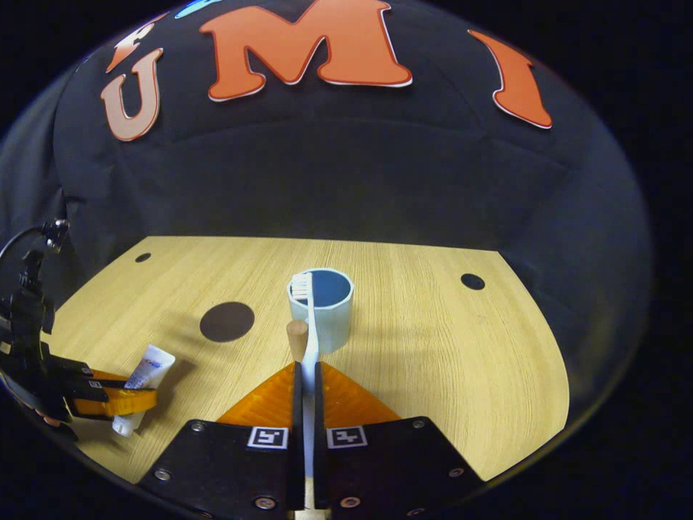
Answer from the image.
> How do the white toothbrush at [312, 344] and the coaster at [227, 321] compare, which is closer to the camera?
The white toothbrush
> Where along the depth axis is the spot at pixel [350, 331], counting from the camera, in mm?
Around 310 millimeters
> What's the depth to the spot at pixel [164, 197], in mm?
Around 458 millimeters
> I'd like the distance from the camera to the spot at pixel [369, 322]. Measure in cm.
Around 32 centimeters
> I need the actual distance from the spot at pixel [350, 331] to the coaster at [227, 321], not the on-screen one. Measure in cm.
Around 19 centimeters
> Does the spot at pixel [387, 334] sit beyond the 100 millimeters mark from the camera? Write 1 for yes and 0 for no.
1
